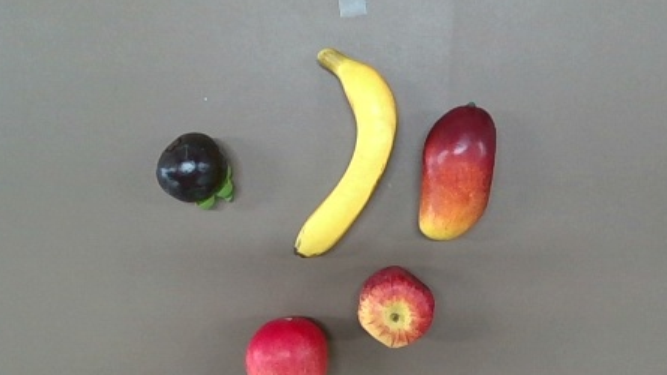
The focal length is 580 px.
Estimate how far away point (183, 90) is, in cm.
54.3
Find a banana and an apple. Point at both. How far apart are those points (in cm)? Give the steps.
Banana: pixel (357, 150), depth ≈ 51.4 cm
Apple: pixel (396, 305), depth ≈ 51.1 cm
Difference in the image plane ≈ 14.0 cm
Depth difference = 51.4 − 51.1 = 0.3 cm
Straight-line distance = √(difference in the image plane² + depth difference²) = √(14.0² + 0.3²) = 14.0 cm
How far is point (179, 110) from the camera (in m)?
0.546
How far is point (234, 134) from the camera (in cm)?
54.9
